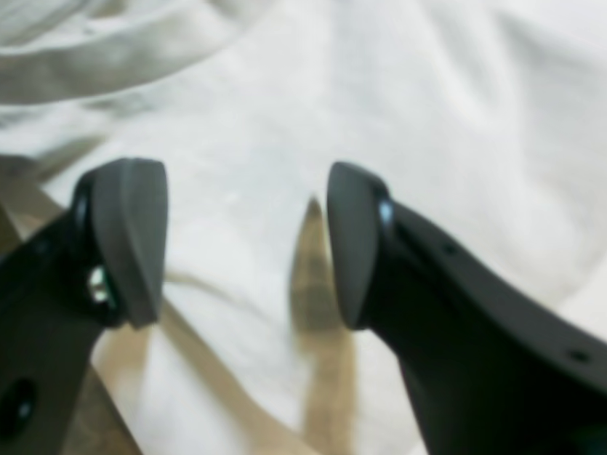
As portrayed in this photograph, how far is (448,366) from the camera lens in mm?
74

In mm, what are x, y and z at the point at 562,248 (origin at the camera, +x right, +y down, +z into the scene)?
(103, 8, 178)

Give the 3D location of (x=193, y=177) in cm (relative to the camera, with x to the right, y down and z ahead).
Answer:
(-4.8, -2.2, 16.8)

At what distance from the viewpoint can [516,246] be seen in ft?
0.572

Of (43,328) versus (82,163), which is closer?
(43,328)

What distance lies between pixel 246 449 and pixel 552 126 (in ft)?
0.635

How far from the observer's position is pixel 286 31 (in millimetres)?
165

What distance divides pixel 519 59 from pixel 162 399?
0.700 feet

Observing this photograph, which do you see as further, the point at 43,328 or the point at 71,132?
the point at 71,132

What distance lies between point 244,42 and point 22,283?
0.136 m

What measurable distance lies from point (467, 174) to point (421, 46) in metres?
0.054

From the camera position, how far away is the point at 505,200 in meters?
0.171

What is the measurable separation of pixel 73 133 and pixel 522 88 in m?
0.182

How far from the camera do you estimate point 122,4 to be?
0.152m

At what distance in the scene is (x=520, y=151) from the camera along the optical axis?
0.558 ft

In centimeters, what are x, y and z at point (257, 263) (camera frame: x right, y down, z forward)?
(-2.0, 1.6, 17.3)

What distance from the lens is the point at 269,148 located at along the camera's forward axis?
0.552 ft

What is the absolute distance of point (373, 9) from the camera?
16.5 cm

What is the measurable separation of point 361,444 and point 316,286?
0.260ft

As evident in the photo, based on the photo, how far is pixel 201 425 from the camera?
7.44 inches
